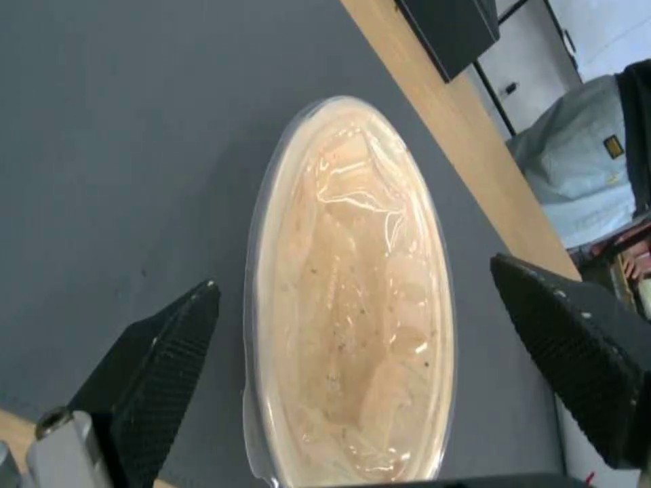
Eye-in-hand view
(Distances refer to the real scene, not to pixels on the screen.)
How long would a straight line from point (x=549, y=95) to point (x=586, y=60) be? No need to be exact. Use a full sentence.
As the crow flies, point (x=549, y=95) to point (x=586, y=60) is 29 centimetres.

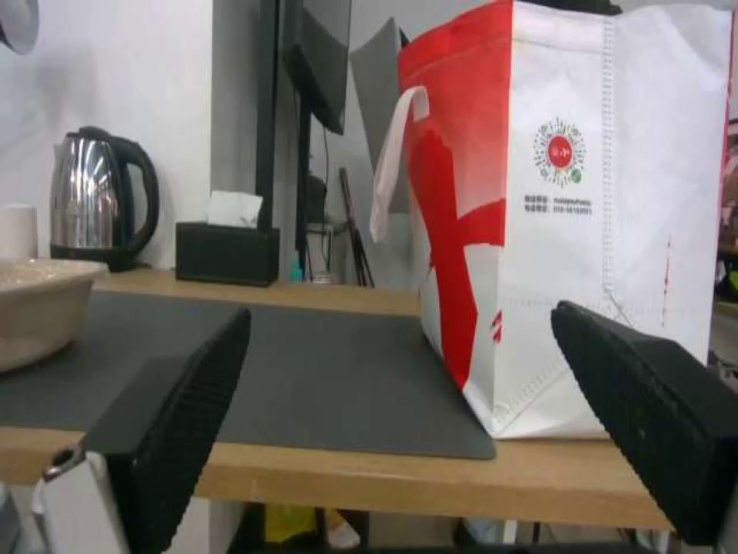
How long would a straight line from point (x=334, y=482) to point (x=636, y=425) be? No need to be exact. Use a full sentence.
As the crow flies, point (x=334, y=482) to point (x=636, y=425) is 21 centimetres.

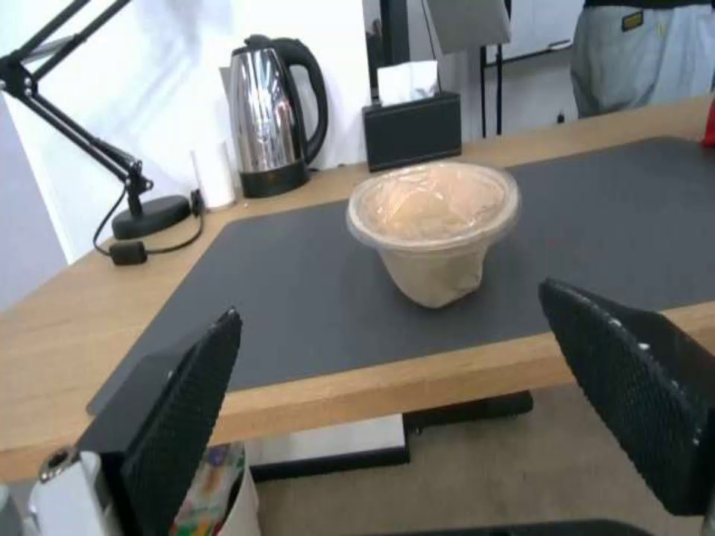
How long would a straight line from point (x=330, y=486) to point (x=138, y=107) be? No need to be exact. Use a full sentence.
As the crow flies, point (x=330, y=486) to point (x=138, y=107) is 95 centimetres.

